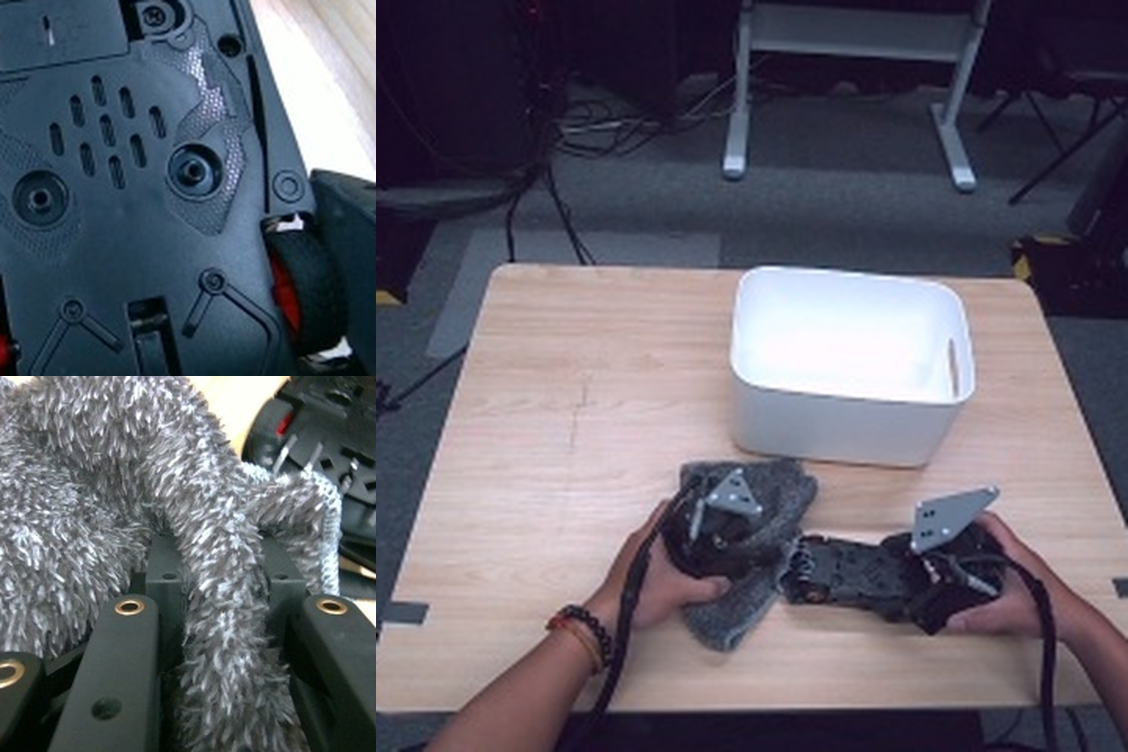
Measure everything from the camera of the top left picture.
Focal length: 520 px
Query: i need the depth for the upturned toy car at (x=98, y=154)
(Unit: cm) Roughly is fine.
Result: 8 centimetres
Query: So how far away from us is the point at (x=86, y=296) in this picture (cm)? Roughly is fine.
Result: 8 centimetres
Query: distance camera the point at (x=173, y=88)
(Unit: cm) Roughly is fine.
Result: 9 centimetres
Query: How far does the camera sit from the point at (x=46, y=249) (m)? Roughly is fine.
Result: 0.08 metres
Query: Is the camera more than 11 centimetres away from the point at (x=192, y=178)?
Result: no
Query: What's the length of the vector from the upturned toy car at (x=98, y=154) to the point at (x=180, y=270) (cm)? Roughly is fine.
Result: 2 centimetres
